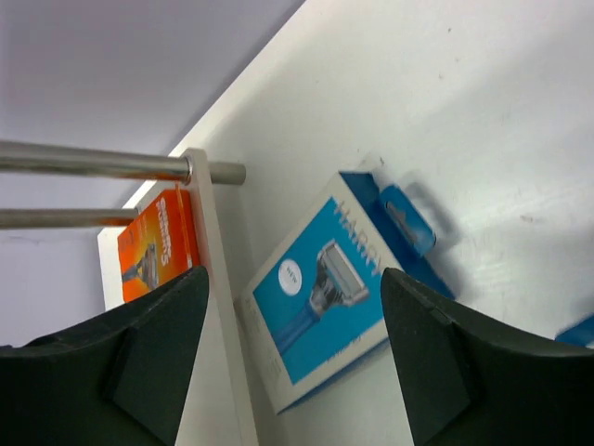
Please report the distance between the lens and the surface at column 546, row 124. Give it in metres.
around 0.188 m
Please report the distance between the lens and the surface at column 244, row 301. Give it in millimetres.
around 348 mm
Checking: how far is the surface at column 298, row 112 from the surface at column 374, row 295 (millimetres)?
around 184 mm
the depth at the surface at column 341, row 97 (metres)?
around 0.294 m
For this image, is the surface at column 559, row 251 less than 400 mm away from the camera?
yes
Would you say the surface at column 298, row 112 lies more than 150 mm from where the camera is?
yes
